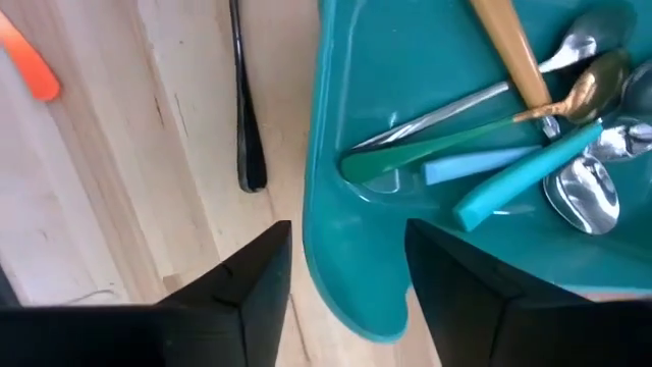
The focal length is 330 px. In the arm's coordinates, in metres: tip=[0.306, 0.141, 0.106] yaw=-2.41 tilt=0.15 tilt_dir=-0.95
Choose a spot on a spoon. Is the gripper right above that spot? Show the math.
Spoon: pixel (365, 164)
Spot straight below the gripper: (338, 176)
Gap right in the image ≈ 0.017 m
Gap up in the image ≈ 0.008 m
Image right, in the arm's axes = (cos(yaw), sin(yaw)) = (cos(-2.41), sin(-2.41)) = (-0.744, -0.668)
Image up, in the arm's axes = (-sin(yaw), cos(yaw)) = (0.668, -0.744)
Move = gap right × image right + gap up × image up = 0.017 × (-0.744, -0.668) + 0.008 × (0.668, -0.744) = (-0.007, -0.017) m
Goal = tip + move = (0.306, 0.141) + (-0.007, -0.017) = (0.299, 0.124) m
Distance to move = √((-0.007)² + (-0.017)²) = 0.018 m
Lined up (within 0.02 m)? 0.018 < 0.02, so yes
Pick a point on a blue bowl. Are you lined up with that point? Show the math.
Blue bowl: pixel (409, 56)
Spot straight below the gripper: (338, 176)
Gap right in the image ≈ 0.043 m
Gap up in the image ≈ 0.074 m
Image right, in the arm's axes = (cos(yaw), sin(yaw)) = (cos(-2.41), sin(-2.41)) = (-0.744, -0.668)
Image up, in the arm's axes = (-sin(yaw), cos(yaw)) = (0.668, -0.744)
Move = gap right × image right + gap up × image up = 0.043 × (-0.744, -0.668) + 0.074 × (0.668, -0.744) = (0.017, -0.084) m
Goal = tip + move = (0.306, 0.141) + (0.017, -0.084) = (0.323, 0.057) m
Distance to move = √(0.017² + (-0.084)²) = 0.086 m
Lined up (within 0.02 m)? 0.086 ≥ 0.02, so no
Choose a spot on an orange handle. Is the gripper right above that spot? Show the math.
Orange handle: pixel (514, 40)
Spot straight below the gripper: (338, 176)
Gap right in the image ≈ 0.105 m
Gap up in the image ≈ 0.082 m
Image right, in the arm's axes = (cos(yaw), sin(yaw)) = (cos(-2.41), sin(-2.41)) = (-0.744, -0.668)
Image up, in the arm's axes = (-sin(yaw), cos(yaw)) = (0.668, -0.744)
Move = gap right × image right + gap up × image up = 0.105 × (-0.744, -0.668) + 0.082 × (0.668, -0.744) = (-0.023, -0.131) m
Goal = tip + move = (0.306, 0.141) + (-0.023, -0.131) = (0.283, 0.010) m
Distance to move = √((-0.023)² + (-0.131)²) = 0.133 m
Lined up (within 0.02 m)? 0.133 ≥ 0.02, so no
